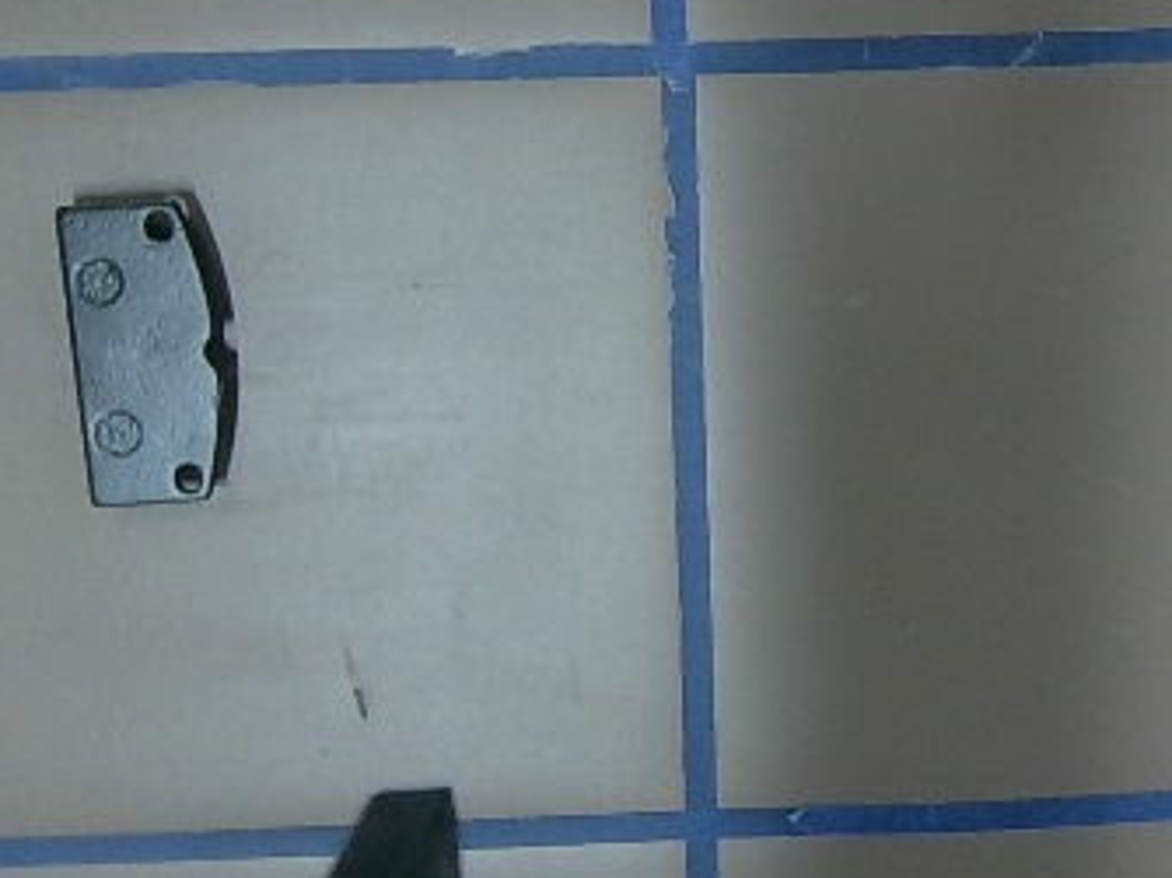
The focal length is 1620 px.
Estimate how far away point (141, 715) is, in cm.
49.6
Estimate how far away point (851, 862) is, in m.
0.513
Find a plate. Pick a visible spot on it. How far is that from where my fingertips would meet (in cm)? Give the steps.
Where the fingertips would meet: at (943, 815), depth ≈ 16.0 cm
Plate: at (152, 351), depth ≈ 46.9 cm
Forward = object depth - fingertip depth = 46.9 - 16.0 = 30.9 cm
Right of the fingertips ≈ -20.5 cm
Down from the fingertips ≈ -2.3 cm
Total distance = √(forward² + right² + down²) = √(30.9² + (-20.5)² + (-2.3)²) = 37.2 cm
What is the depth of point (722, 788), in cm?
50.7
